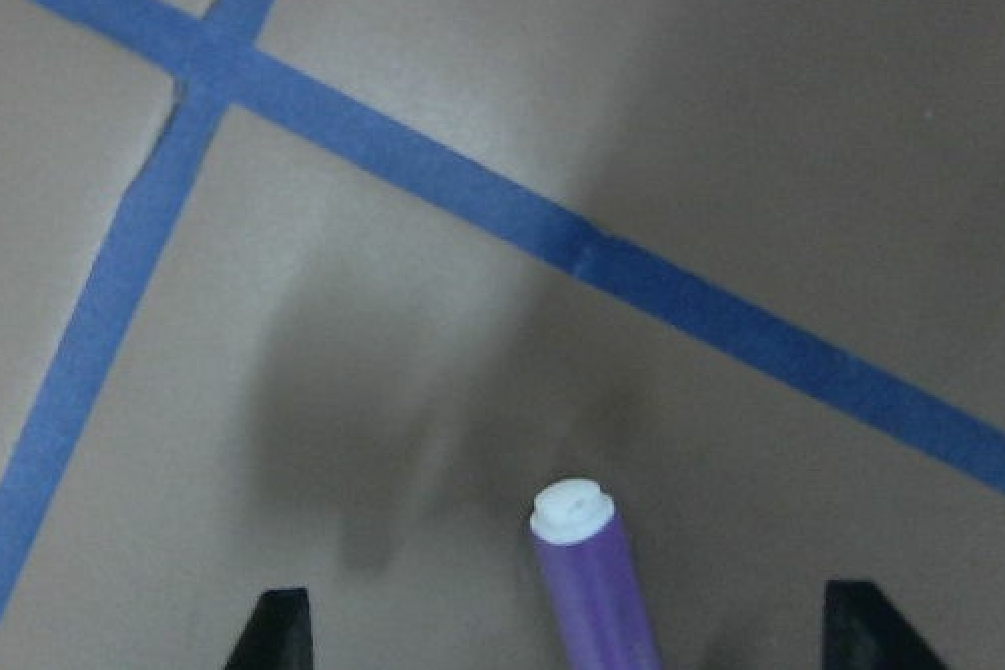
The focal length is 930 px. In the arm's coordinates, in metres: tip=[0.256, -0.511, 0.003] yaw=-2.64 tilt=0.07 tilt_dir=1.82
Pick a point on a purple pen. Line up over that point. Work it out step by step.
Purple pen: pixel (576, 528)
Spot straight below the gripper: (561, 600)
Error right in the image ≈ 0.002 m
Error up in the image ≈ 0.015 m
Image right, in the arm's axes = (cos(yaw), sin(yaw)) = (cos(-2.64), sin(-2.64)) = (-0.877, -0.481)
Image up, in the arm's axes = (-sin(yaw), cos(yaw)) = (0.481, -0.877)
Move = error right * image right + error up * image up = 0.002 * (-0.877, -0.481) + 0.015 * (0.481, -0.877) = (0.005, -0.014) m
Goal = tip + move = (0.256, -0.511) + (0.005, -0.014) = (0.261, -0.525) m
Distance to move = sqrt(0.005^2 + (-0.014)^2) = 0.015 m
Lined up before moving (within 0.02 m)? 0.015 < 0.02, so yes
